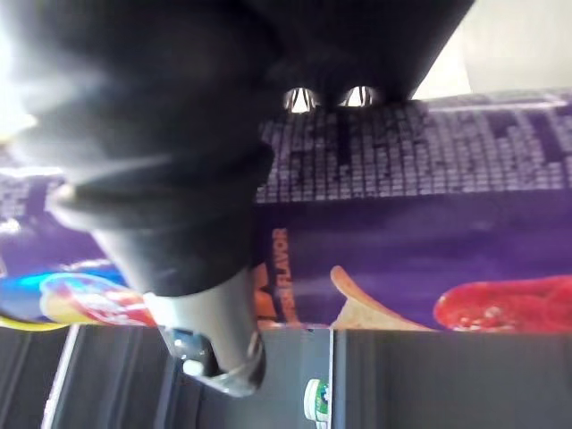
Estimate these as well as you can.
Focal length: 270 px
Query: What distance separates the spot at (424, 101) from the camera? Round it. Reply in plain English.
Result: About 3 inches.
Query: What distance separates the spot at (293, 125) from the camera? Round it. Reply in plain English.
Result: About 3 inches.
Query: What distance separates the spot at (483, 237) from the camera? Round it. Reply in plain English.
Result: About 3 inches.
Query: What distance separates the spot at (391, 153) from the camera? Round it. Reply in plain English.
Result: About 3 inches.
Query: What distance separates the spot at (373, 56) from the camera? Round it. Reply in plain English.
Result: About 3 inches.
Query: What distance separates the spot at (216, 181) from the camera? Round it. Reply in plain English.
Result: About 2 inches.
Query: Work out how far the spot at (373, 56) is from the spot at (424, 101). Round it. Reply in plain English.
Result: Close to 1 inch.
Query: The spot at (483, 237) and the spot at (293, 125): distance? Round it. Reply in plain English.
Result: They're about 2 inches apart.
